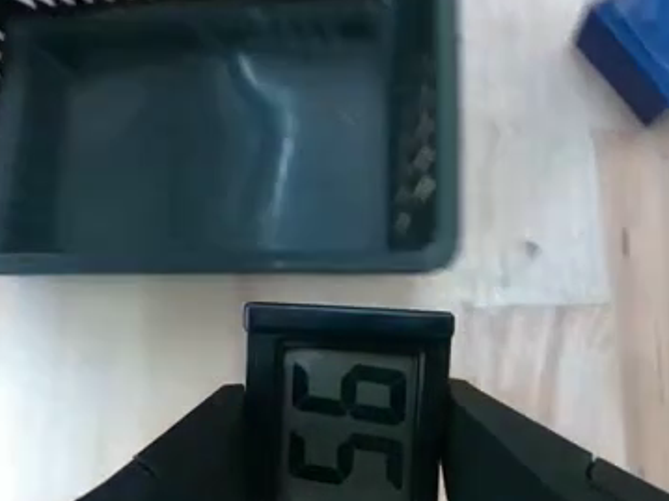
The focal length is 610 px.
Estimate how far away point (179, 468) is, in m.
0.071
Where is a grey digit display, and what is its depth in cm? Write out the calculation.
Pixel: (351, 390)
Opposite edges: (279, 483), (410, 490)
Apparent size = sqrt((410 - 279)^2 + (490 - 483)^2) = 131 px
Physical size ≈ 2.0 cm
Distance from the camera = focal length * physical size / apparent size = 610 * 2.0 / 131 = 9.3 cm
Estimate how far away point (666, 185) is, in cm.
16.0
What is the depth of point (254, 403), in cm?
9.6
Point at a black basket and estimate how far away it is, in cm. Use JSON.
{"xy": [135, 116], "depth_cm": 18.8}
